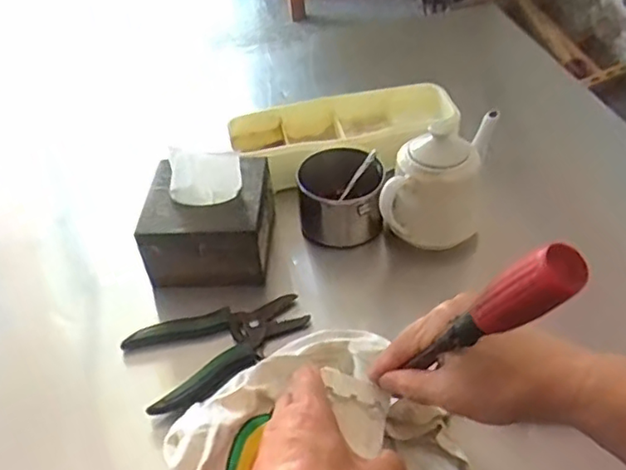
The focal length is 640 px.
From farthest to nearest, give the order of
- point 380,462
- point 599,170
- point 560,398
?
point 599,170
point 380,462
point 560,398

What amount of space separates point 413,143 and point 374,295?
185 mm

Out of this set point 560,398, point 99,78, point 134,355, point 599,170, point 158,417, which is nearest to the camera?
point 560,398

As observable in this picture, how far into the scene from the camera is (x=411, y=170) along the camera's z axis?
62.0 centimetres

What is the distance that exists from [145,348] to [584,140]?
0.739m

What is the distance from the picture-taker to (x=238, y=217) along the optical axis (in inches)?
24.05

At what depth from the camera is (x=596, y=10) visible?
5.765 ft

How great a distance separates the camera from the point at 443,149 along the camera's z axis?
60.6cm

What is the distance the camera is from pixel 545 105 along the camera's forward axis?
1091 millimetres

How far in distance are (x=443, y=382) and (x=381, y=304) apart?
32.9 centimetres

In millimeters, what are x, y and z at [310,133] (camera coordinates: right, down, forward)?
(-3, -126, 790)

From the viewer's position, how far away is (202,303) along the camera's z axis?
0.642 metres

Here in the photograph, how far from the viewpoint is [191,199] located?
0.619 metres

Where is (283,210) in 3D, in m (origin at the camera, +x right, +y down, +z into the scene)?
(-0.034, -0.028, 0.726)

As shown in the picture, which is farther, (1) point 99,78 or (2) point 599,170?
(1) point 99,78

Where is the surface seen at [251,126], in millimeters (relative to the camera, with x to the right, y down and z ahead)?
(-74, -132, 776)

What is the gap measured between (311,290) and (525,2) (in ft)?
4.505

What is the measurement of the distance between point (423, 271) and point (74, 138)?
1.259 meters

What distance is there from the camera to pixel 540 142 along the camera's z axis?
3.870 ft

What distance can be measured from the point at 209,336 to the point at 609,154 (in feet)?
2.131

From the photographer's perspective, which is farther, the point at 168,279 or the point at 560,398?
the point at 168,279

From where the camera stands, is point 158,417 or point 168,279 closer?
point 158,417

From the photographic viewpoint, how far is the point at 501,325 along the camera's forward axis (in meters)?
0.328
